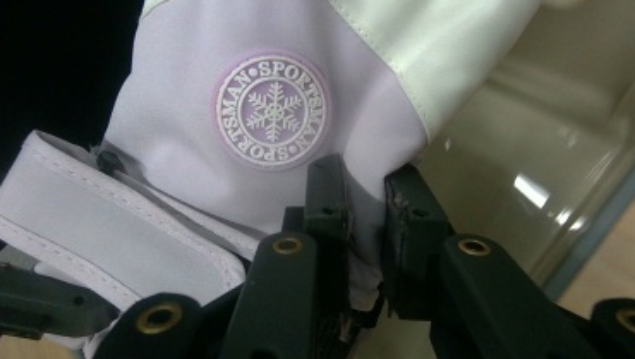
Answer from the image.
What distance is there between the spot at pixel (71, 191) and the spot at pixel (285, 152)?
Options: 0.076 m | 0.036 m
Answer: 0.076 m
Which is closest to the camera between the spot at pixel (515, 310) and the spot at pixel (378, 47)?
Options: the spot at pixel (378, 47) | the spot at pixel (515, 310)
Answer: the spot at pixel (515, 310)
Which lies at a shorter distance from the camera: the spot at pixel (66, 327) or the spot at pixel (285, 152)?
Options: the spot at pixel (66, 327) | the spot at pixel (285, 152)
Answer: the spot at pixel (285, 152)
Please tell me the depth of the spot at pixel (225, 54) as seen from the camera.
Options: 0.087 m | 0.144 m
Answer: 0.087 m
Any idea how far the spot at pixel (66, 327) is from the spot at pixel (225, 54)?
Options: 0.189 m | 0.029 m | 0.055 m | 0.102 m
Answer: 0.102 m
